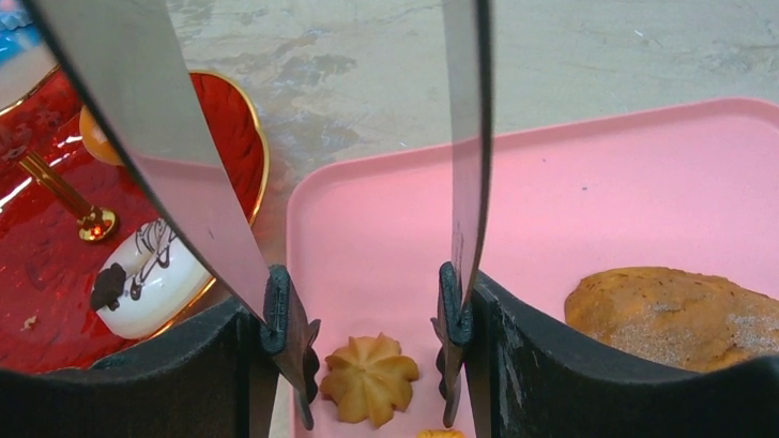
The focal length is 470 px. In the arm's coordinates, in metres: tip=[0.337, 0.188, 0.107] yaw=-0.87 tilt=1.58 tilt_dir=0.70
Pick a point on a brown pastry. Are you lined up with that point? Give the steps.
Brown pastry: pixel (366, 386)
Spot straight below the gripper: (401, 372)
Error right in the image: about -0.016 m
Error up in the image: about -0.005 m
Image right, in the arm's axes = (cos(yaw), sin(yaw)) = (cos(-0.87), sin(-0.87)) = (0.645, -0.764)
Image up, in the arm's axes = (-sin(yaw), cos(yaw)) = (0.764, 0.645)
Move = error right * image right + error up * image up = -0.016 * (0.645, -0.764) + (-0.005) * (0.764, 0.645) = (-0.014, 0.009) m
Goal = tip + move = (0.337, 0.188) + (-0.014, 0.009) = (0.323, 0.197) m
Length of the move = sqrt((-0.014)^2 + 0.009^2) = 0.017 m
Lined up (within 0.02 m)? 0.017 < 0.02, so yes
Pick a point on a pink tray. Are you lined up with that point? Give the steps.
Pink tray: pixel (678, 185)
Spot straight below the gripper: (401, 372)
Error right in the image: about 0.162 m
Error up in the image: about 0.102 m
Image right, in the arm's axes = (cos(yaw), sin(yaw)) = (cos(-0.87), sin(-0.87)) = (0.645, -0.764)
Image up, in the arm's axes = (-sin(yaw), cos(yaw)) = (0.764, 0.645)
Move = error right * image right + error up * image up = 0.162 * (0.645, -0.764) + 0.102 * (0.764, 0.645) = (0.182, -0.058) m
Goal = tip + move = (0.337, 0.188) + (0.182, -0.058) = (0.519, 0.130) m
Length of the move = sqrt(0.182^2 + (-0.058)^2) = 0.191 m
Lined up (within 0.02 m)? 0.191 >= 0.02, so no
